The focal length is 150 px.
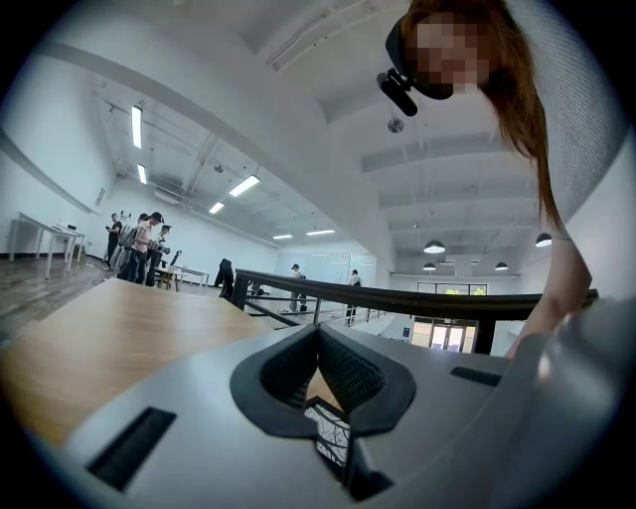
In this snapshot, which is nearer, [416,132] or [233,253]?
[416,132]

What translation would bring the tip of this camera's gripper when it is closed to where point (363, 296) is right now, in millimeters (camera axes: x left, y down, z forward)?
(-199, 148, 551)

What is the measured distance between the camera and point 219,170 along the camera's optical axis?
102.29 inches

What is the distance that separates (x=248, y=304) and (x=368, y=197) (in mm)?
3804

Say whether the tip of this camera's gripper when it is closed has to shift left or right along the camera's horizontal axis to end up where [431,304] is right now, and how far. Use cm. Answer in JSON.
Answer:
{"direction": "right", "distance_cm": 43.2}

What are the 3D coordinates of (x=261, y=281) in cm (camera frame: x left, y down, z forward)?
(41.5, 21.3, 106.0)

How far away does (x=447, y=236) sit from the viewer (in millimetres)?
4969

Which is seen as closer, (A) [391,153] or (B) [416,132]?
(B) [416,132]

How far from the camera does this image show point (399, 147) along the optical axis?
2.542m

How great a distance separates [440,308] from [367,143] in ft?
11.045

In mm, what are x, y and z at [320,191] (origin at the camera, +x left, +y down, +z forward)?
(-35, -943, 2201)

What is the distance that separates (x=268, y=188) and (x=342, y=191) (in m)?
2.888

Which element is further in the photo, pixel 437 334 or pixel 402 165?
pixel 437 334

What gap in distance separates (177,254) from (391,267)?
787.4 centimetres

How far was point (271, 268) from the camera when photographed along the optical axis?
662.0 centimetres

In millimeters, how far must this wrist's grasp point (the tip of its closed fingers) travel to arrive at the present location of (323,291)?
665

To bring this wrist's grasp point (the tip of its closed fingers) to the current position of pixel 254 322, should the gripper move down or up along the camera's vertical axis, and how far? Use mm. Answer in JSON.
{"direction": "down", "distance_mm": 332}

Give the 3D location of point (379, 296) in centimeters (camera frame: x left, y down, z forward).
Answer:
(-26.9, 19.3, 62.3)

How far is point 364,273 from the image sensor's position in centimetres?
549.0

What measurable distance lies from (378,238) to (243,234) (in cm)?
557.4

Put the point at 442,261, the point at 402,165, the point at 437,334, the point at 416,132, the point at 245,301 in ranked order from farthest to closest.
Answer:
the point at 442,261 > the point at 437,334 > the point at 402,165 > the point at 416,132 > the point at 245,301

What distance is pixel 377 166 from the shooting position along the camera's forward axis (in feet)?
9.974

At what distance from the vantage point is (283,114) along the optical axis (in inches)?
58.03

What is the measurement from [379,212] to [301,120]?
3549 millimetres

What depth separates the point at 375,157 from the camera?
297.9 centimetres

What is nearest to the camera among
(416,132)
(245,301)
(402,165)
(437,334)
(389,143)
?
(245,301)

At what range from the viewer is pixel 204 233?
514.1cm
